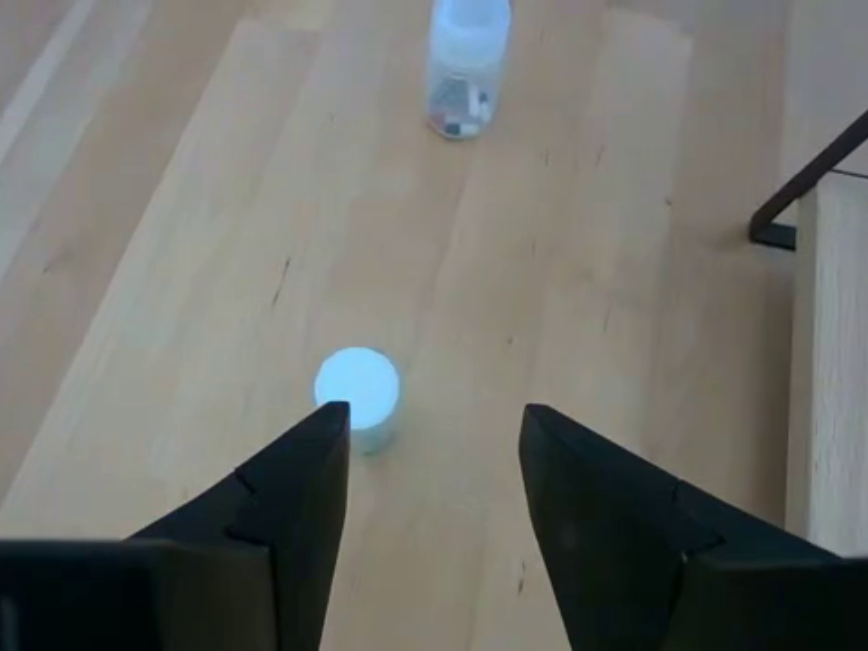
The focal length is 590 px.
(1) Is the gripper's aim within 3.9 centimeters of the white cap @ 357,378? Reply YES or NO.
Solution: YES
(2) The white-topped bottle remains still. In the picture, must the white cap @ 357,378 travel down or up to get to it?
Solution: Up
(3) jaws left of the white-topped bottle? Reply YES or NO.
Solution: YES
